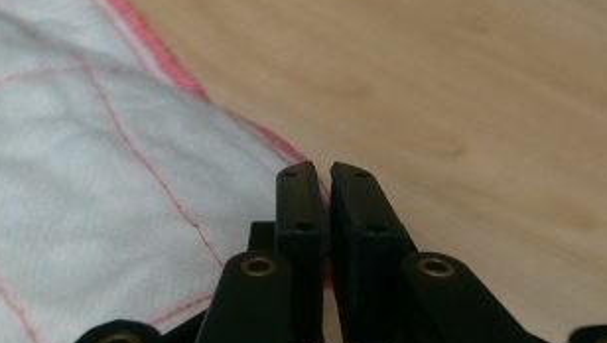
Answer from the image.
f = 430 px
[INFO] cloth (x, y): (152, 121)
